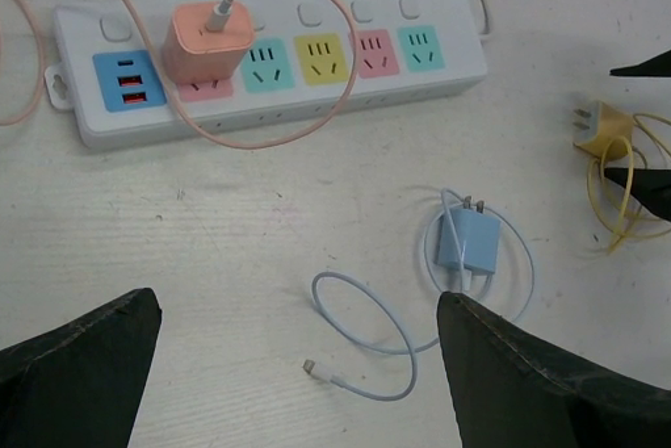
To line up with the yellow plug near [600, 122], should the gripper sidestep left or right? Right
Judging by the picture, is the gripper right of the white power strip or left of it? Left
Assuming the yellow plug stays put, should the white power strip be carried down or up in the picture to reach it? Down
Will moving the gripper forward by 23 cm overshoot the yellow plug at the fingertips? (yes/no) No
